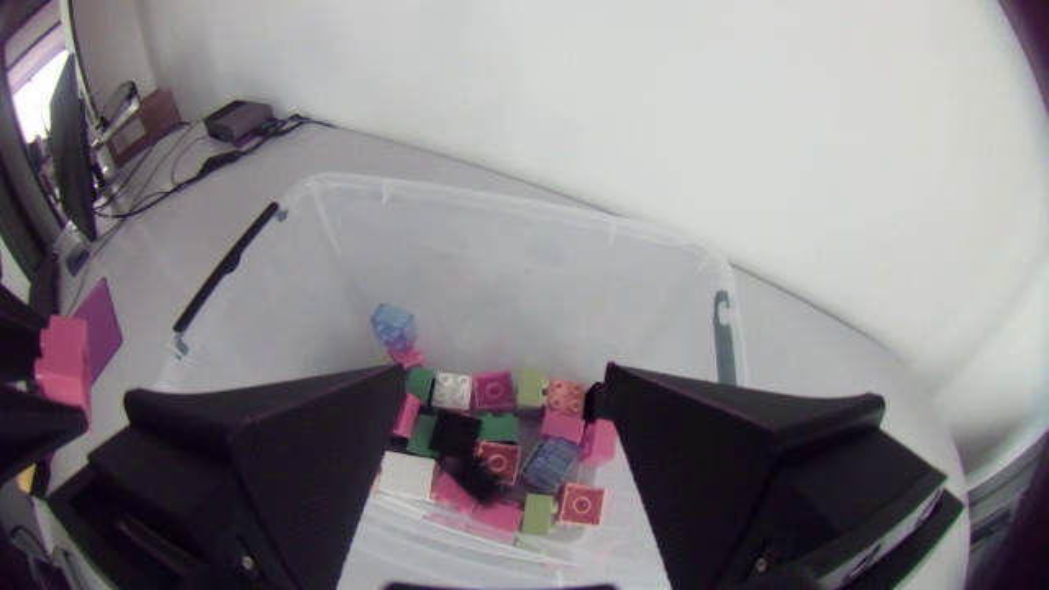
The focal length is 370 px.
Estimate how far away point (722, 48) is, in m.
0.28
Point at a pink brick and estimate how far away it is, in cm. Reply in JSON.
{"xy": [599, 435], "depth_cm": 25.9}
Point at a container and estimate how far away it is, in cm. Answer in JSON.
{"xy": [544, 285], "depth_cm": 24.4}
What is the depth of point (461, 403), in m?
0.29
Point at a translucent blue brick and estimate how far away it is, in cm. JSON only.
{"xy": [390, 320], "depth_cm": 28.8}
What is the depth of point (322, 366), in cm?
26.8
